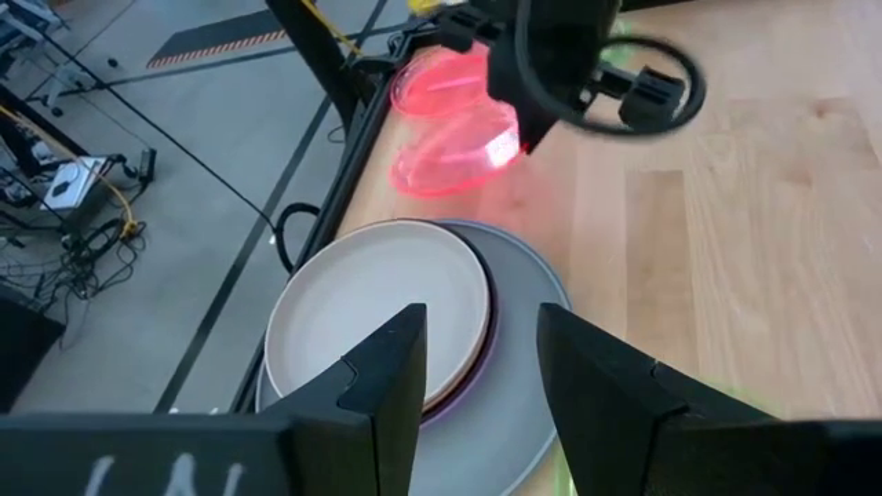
[request] To aim at the large grey plate @ (485, 441), must I shift up or down in what my camera sees? Reply in plain English.
[reply] Move down in the image.
[request] Approach-axis distance from fingertips to the large grey plate @ (485, 441), please. Roughly is fine. Reply in plain English.
[reply] Close to 0.15 m.
